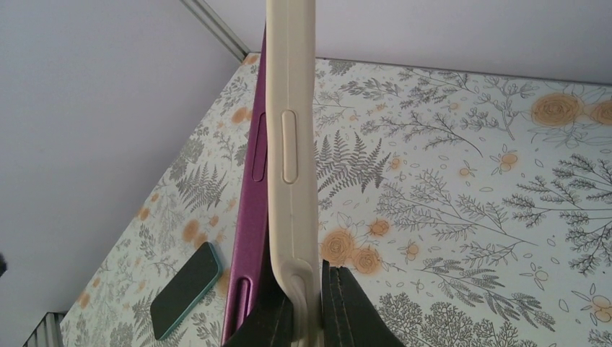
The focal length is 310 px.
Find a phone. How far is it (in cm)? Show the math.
Pixel: (188, 287)
Edges: (153, 327), (216, 254)
Apparent size = √((216 - 153)² + (327 - 254)²) = 96 px
Real size ≈ 15.1 cm
Distance = focal length × real size / apparent size = 310 × 15.1 / 96 = 48.8 cm
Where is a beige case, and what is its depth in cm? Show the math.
Pixel: (289, 22)
Edges: (268, 173), (315, 172)
Apparent size = √((315 - 268)² + (173 - 172)²) = 47 px
Real size ≈ 1.1 cm
Distance = focal length × real size / apparent size = 310 × 1.1 / 47 = 7.3 cm
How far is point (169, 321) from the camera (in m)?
0.451
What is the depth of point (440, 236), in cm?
30.8
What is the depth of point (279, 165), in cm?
7.5
